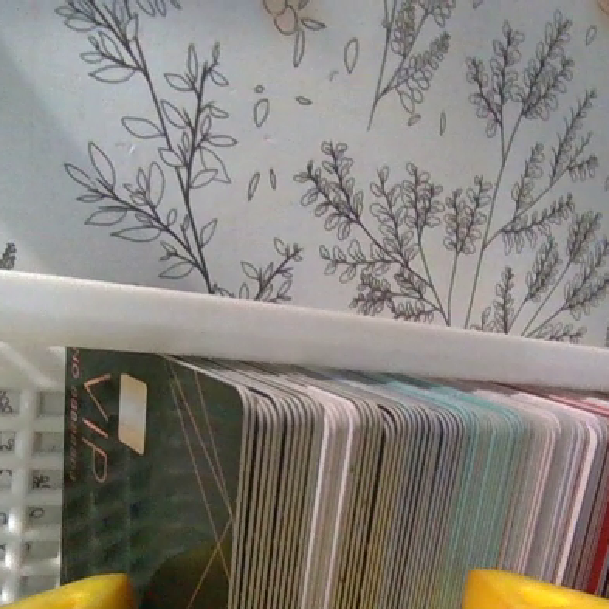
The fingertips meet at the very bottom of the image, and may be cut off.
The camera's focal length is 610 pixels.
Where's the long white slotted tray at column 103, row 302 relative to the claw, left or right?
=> Left
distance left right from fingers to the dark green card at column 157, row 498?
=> Left 0.8 inches
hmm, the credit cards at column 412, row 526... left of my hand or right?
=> Right
